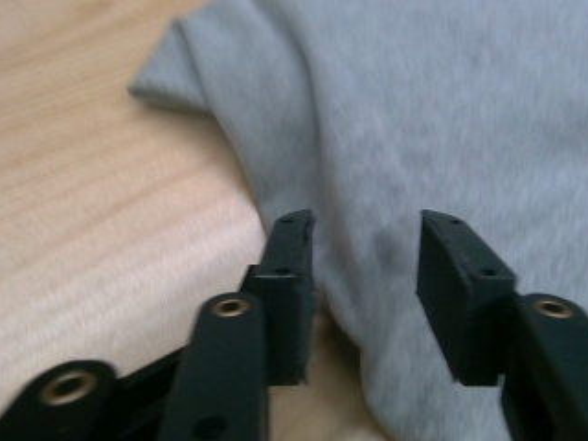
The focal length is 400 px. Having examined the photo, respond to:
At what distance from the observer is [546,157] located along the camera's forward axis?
0.502 feet

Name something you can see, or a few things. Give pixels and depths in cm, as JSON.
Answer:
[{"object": "grey cloth", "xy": [508, 129], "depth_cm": 15.6}]

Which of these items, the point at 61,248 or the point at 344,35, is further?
the point at 344,35

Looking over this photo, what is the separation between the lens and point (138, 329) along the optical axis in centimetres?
12.2

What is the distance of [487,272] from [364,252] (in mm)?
43

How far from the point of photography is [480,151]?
0.149m

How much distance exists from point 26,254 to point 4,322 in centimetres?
2.1

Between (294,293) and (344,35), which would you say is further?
(344,35)

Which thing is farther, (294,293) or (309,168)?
(309,168)

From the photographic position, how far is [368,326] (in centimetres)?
10.2

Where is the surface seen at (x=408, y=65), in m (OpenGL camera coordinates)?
(0.048, 0.065, -0.161)

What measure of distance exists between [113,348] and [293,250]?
0.070 m

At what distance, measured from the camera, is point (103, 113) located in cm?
15.4

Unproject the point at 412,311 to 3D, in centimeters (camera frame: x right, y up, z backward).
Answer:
(3.3, -2.5, -10.8)

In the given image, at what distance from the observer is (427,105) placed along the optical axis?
0.511 ft

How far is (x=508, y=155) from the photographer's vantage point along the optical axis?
0.151 m

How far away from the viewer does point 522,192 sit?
143mm

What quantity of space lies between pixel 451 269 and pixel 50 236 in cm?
12.0
